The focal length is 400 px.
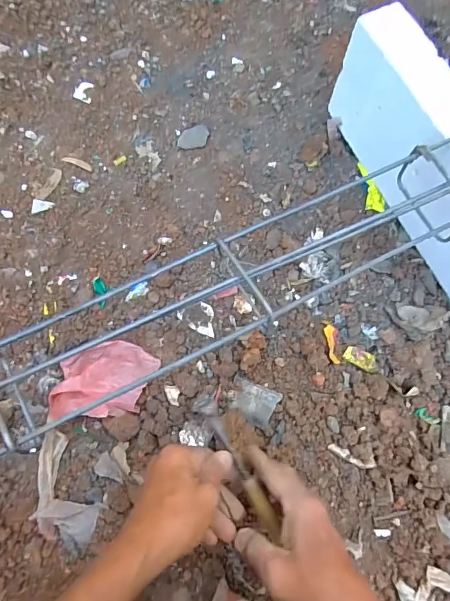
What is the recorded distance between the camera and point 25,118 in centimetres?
79.2

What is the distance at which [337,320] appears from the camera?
0.670 meters

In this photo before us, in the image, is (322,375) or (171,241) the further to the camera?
(171,241)

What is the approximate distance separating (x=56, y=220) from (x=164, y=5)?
1.865 feet

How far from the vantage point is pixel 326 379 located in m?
0.629

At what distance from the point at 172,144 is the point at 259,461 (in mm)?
612

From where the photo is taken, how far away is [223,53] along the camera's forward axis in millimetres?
863

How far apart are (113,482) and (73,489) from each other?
0.057 m

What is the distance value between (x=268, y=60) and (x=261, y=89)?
8.0 cm

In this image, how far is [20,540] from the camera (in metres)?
0.546

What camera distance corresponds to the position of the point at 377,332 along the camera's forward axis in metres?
0.642

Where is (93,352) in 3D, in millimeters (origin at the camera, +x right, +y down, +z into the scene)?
(-205, 80, 621)

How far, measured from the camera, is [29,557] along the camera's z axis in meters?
0.536

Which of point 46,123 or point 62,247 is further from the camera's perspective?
point 46,123

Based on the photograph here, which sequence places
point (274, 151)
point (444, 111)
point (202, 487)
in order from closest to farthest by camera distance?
point (202, 487), point (444, 111), point (274, 151)

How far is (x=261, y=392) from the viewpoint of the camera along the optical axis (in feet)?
2.048

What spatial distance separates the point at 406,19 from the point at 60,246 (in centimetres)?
67.3

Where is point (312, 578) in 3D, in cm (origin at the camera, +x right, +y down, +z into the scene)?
(7.6, 24.0, 34.4)

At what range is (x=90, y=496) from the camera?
561 mm

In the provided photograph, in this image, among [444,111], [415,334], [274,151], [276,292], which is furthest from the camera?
[274,151]

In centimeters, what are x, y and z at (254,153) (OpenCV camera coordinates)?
(5.8, -29.0, 78.7)

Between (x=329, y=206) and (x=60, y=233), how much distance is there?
497 millimetres

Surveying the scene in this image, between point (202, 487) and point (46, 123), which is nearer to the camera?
point (202, 487)
